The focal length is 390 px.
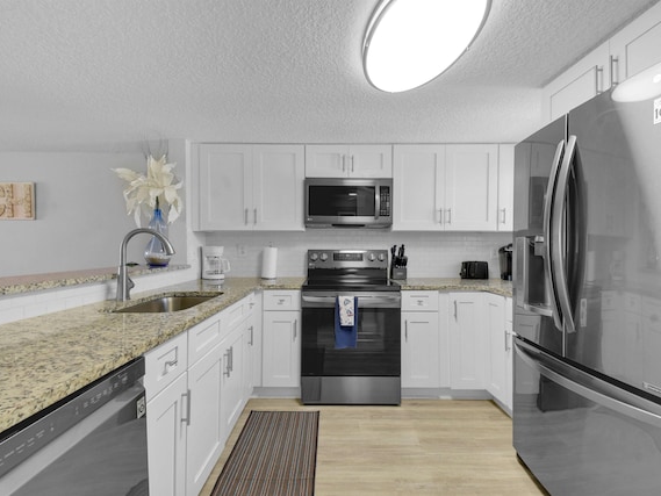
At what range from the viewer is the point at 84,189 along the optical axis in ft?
13.1

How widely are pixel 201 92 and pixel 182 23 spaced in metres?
0.73

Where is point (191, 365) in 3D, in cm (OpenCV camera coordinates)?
(-58, 49, 163)

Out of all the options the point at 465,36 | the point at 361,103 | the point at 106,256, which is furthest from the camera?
the point at 106,256

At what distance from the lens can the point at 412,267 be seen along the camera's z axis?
12.5 feet

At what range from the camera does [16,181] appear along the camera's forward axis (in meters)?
3.95

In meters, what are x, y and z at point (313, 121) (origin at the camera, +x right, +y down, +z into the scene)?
(-0.13, -0.93, 2.88)

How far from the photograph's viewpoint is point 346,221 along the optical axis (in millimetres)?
3422

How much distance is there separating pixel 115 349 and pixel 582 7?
80.0 inches

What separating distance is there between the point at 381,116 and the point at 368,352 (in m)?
1.74

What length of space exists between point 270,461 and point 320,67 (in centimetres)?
213

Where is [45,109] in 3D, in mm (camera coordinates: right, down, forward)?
(-1951, -948, 2683)

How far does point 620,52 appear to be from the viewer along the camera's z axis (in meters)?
1.67

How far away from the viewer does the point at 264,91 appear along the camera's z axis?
7.61ft

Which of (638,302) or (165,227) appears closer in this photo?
(638,302)

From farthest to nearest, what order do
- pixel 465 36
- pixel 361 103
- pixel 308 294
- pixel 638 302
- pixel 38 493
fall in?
pixel 308 294 > pixel 361 103 > pixel 465 36 > pixel 638 302 > pixel 38 493

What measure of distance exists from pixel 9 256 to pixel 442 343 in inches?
169

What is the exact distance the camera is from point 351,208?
135 inches

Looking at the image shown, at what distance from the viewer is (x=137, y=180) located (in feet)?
9.50

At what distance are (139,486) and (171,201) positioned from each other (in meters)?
2.19

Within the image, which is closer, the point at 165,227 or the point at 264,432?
the point at 264,432

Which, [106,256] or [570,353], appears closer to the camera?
[570,353]

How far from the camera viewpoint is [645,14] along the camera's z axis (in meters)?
1.53
